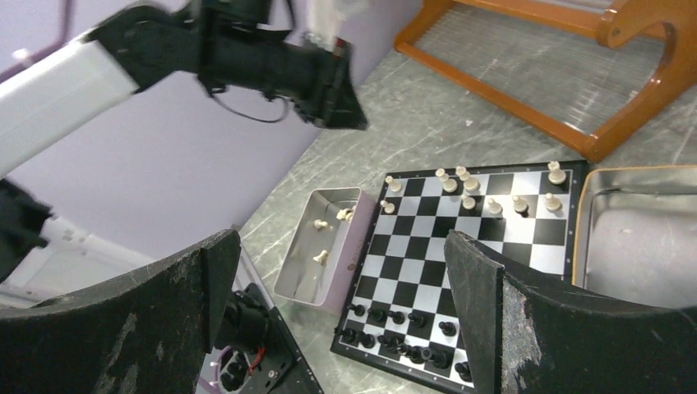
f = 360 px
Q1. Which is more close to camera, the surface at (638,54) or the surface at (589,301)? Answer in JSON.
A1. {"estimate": "surface at (589,301)"}

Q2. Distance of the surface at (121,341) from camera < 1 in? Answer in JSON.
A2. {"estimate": false}

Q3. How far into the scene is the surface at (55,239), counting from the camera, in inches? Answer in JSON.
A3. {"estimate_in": 14.3}

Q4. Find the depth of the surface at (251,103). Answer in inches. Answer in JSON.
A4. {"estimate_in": 28.3}

